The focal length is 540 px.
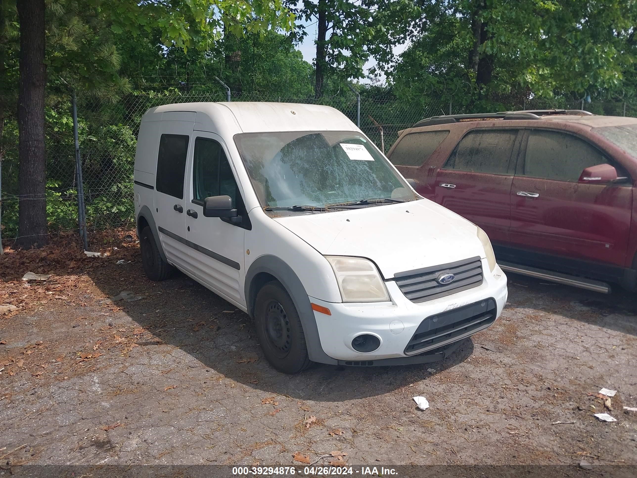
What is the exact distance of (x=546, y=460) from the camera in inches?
126

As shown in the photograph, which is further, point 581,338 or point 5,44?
point 5,44

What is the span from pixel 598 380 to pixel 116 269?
6.14 m

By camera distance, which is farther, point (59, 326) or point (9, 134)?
point (9, 134)

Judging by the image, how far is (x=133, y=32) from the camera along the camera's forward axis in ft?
26.3

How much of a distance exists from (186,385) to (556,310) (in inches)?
147

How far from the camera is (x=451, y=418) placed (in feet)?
12.1

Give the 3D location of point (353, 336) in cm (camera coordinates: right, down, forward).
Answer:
(24, 67, 375)

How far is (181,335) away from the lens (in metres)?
5.24

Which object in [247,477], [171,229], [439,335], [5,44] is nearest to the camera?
[247,477]

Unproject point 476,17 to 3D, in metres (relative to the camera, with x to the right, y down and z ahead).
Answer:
(3.64, -5.12, 12.58)

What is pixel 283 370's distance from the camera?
4293 millimetres

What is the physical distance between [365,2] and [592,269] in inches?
409

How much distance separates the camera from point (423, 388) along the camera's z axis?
4.07 meters

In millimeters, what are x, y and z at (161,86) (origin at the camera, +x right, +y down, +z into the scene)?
(-3203, -3107, 11078)

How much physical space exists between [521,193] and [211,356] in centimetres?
376

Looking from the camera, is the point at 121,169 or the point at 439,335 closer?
the point at 439,335

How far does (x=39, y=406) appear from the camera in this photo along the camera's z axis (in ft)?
13.2

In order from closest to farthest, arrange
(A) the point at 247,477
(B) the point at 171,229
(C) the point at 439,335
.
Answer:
(A) the point at 247,477, (C) the point at 439,335, (B) the point at 171,229

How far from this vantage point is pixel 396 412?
3.77m

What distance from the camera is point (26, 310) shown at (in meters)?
6.11

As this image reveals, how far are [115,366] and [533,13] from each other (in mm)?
12004

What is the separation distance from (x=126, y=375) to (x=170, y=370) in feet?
1.14
